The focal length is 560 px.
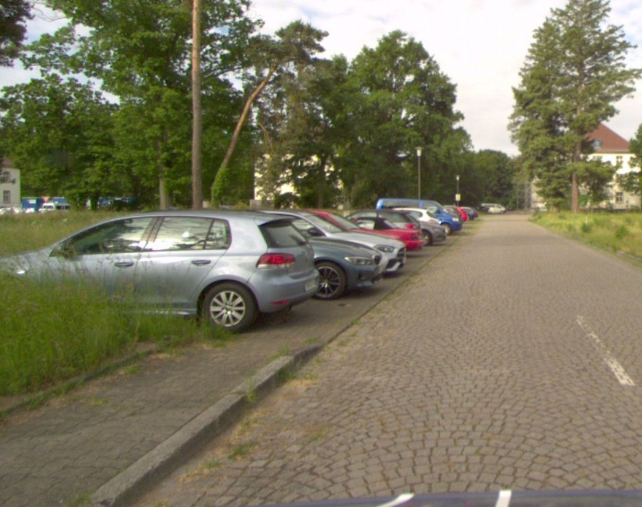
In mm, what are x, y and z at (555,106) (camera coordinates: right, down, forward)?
(28190, -17901, 62511)

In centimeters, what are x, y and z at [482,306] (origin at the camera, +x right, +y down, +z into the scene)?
(262, 89, 882)

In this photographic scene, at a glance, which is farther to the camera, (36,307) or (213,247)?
(213,247)

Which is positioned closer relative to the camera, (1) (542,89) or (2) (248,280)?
(2) (248,280)

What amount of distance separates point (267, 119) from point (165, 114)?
931 cm

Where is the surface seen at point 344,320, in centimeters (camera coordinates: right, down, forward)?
(45, 99, 875)

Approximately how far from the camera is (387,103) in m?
74.3

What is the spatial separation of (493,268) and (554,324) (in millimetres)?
6812

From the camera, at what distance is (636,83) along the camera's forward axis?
184ft

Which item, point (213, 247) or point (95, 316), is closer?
point (95, 316)

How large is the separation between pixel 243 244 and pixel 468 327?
3.07 m

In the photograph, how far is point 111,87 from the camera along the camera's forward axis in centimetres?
5394

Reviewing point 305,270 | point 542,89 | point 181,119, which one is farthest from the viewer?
point 542,89

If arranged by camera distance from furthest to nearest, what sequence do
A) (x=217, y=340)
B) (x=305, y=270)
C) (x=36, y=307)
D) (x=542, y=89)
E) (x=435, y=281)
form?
1. (x=542, y=89)
2. (x=435, y=281)
3. (x=305, y=270)
4. (x=217, y=340)
5. (x=36, y=307)

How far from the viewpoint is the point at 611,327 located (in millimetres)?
6891

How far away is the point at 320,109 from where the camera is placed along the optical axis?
226 ft

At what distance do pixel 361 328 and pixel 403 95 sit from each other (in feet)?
239

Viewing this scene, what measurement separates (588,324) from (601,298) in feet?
7.41

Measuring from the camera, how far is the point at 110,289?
7559mm

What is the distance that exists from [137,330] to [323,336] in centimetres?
217

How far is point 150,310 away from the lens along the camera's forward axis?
24.4 feet

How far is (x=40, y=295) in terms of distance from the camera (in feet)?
21.5

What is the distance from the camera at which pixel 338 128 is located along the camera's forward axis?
231 feet
